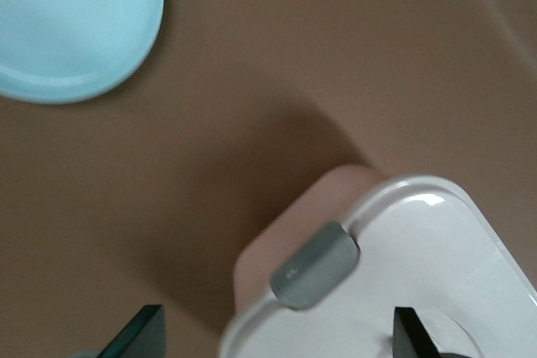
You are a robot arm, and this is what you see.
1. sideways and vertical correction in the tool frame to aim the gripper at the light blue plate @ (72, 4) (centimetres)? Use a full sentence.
The sideways and vertical offset from the gripper's axis to the light blue plate @ (72, 4) is 17.5 centimetres left and 19.1 centimetres up.
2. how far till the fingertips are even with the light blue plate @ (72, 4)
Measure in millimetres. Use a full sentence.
Along the gripper's pointing direction, the light blue plate @ (72, 4) lies ahead of the fingertips by 161 millimetres.
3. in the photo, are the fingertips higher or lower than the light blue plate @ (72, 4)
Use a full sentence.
The fingertips are lower in the photo.
